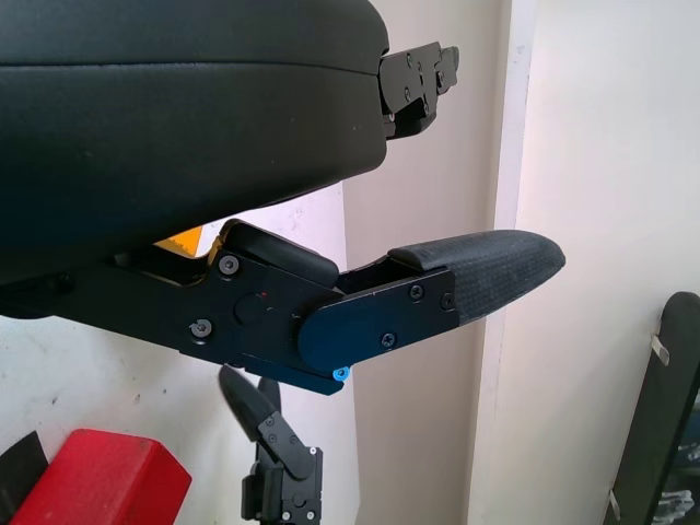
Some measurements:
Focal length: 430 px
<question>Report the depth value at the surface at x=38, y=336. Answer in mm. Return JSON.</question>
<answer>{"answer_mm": 200}</answer>
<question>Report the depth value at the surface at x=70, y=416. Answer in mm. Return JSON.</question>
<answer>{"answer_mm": 215}</answer>
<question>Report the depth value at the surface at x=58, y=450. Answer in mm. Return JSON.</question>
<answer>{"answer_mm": 210}</answer>
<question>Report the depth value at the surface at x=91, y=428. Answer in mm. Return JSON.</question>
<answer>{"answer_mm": 226}</answer>
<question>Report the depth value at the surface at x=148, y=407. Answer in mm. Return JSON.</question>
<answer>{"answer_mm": 263}</answer>
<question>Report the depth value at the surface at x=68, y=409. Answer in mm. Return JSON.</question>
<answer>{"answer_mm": 214}</answer>
